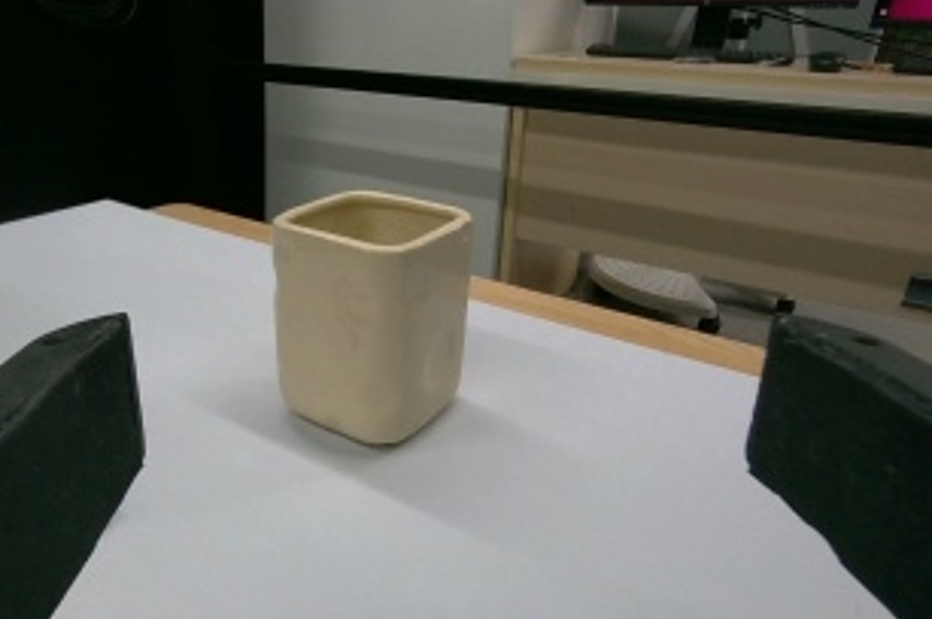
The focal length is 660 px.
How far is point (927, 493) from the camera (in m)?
0.061
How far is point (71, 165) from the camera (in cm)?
151.7
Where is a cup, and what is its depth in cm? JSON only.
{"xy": [371, 311], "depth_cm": 28.9}
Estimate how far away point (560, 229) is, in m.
1.567
